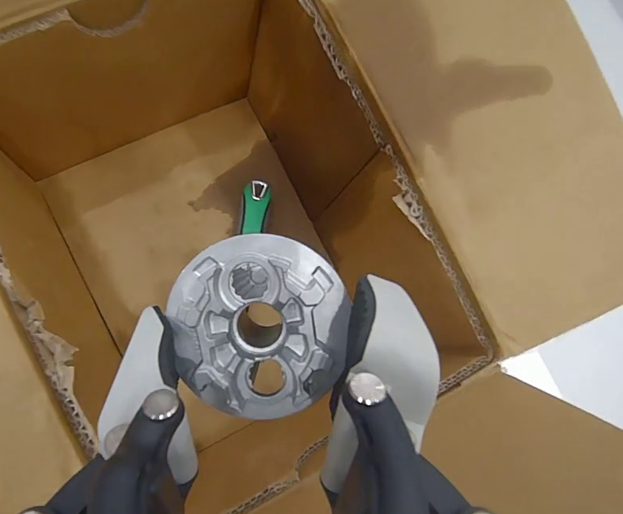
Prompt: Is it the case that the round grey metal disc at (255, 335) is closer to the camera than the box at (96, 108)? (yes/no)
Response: Yes

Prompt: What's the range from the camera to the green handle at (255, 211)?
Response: ~348 mm

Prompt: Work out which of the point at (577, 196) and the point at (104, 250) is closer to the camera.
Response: The point at (577, 196)

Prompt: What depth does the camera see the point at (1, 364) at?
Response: ~163 mm

